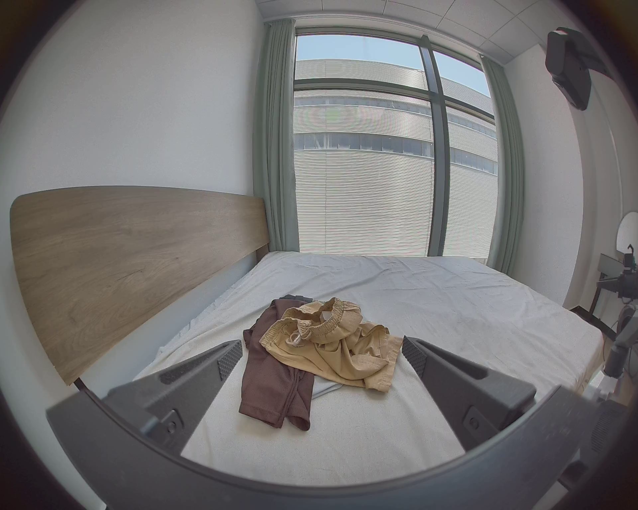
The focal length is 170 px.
### Is the spot at 205,281 less than 130 cm from the camera? True or false?
True

### What depth would a depth sensor at the camera report for the spot at 452,138? In cm, please.
About 121.8 cm

### If I'm looking through this camera, how far away is the spot at 211,128? In cm, please.
About 70.5 cm

### Need to know how much deeper the spot at 455,337 is than the spot at 296,373. In cm, please.
About 11.8 cm

### what is distance of the spot at 436,164 to the camera
In cm, please.
About 135.6 cm

### How far is the spot at 436,164 from the spot at 211,128? In cm, please.
About 185.4 cm

